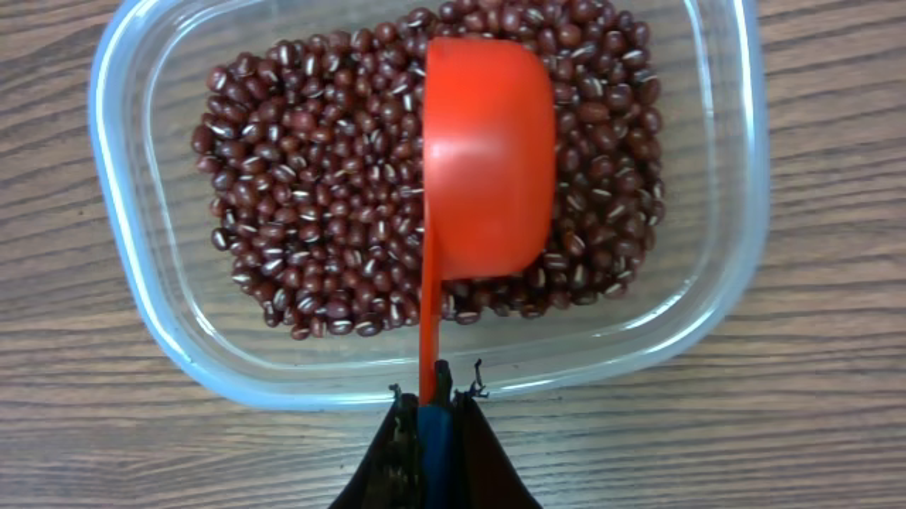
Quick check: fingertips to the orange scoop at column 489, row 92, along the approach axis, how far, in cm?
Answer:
Approx. 3.1 centimeters.
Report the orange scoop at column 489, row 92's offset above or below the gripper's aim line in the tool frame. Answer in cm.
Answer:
Up by 6.2 centimeters.
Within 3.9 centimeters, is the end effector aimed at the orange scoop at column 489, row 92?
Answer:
no
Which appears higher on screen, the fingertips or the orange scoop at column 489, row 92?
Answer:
The orange scoop at column 489, row 92.
